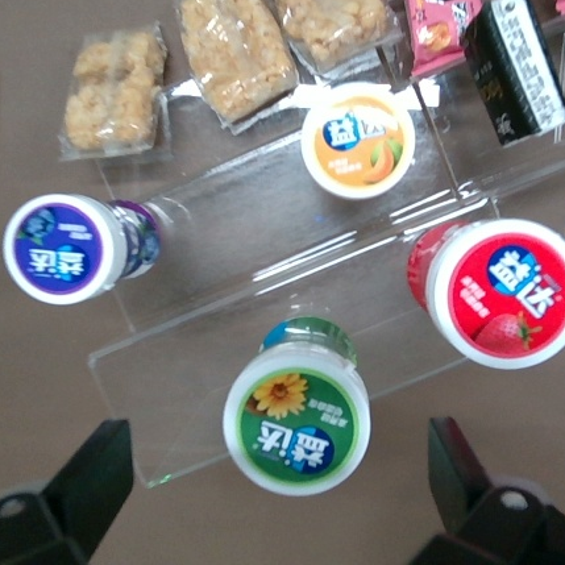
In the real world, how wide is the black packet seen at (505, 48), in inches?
Approx. 1.7 inches.
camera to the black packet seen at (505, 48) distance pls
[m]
Approx. 0.262 meters.
